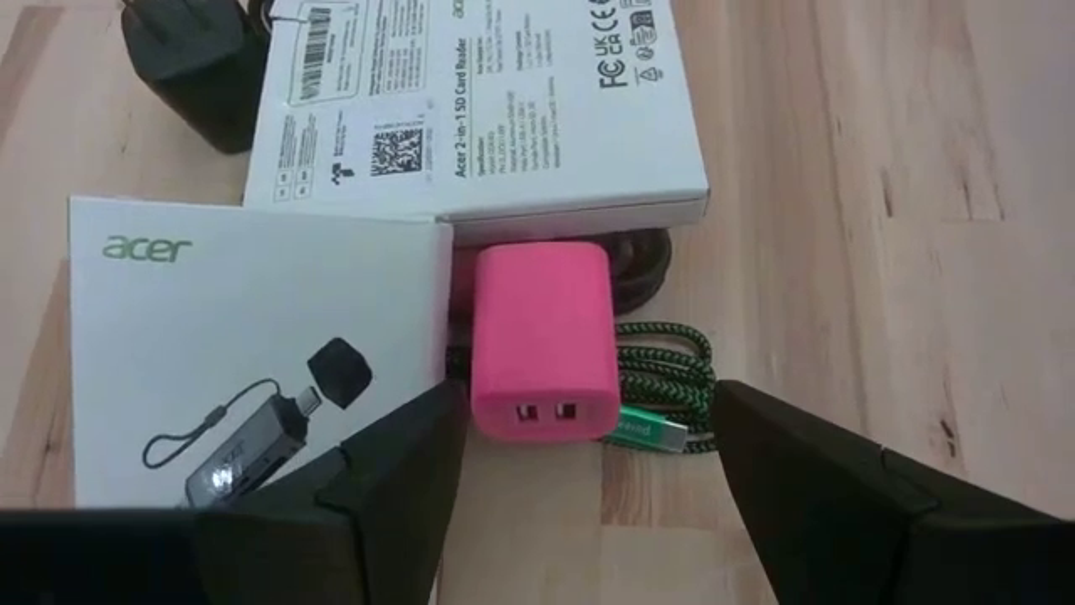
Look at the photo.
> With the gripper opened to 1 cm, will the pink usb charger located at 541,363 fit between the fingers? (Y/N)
N
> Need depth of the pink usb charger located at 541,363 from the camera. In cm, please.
11.4
